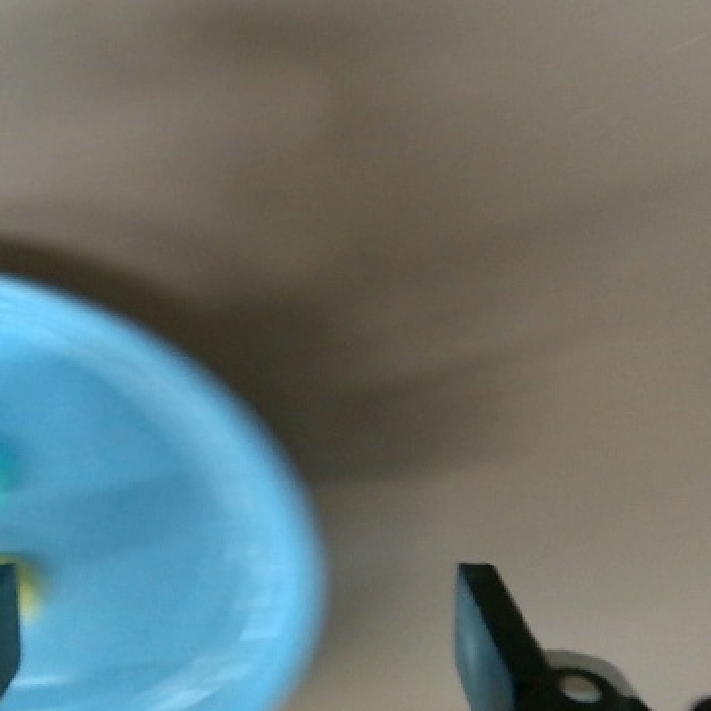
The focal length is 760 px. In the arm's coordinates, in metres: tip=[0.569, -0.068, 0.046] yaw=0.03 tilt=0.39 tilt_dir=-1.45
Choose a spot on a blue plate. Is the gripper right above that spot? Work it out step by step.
Blue plate: pixel (223, 465)
Spot straight below the gripper: (241, 472)
Error right in the image ≈ -0.004 m
Error up in the image ≈ -0.001 m
Image right, in the arm's axes = (cos(yaw), sin(yaw)) = (cos(0.03), sin(0.03)) = (1.000, 0.030)
Image up, in the arm's axes = (-sin(yaw), cos(yaw)) = (-0.030, 1.000)
Move = error right · image right + error up · image up = -0.004 · (1.000, 0.030) + (-0.001) · (-0.030, 1.000) = (-0.004, -0.001) m
New position = tip + move = (0.569, -0.068) + (-0.004, -0.001) = (0.565, -0.069) m
Length of the move = √((-0.004)² + (-0.001)²) = 0.004 m
Lined up (within 0.02 m)? 0.004 < 0.02, so yes
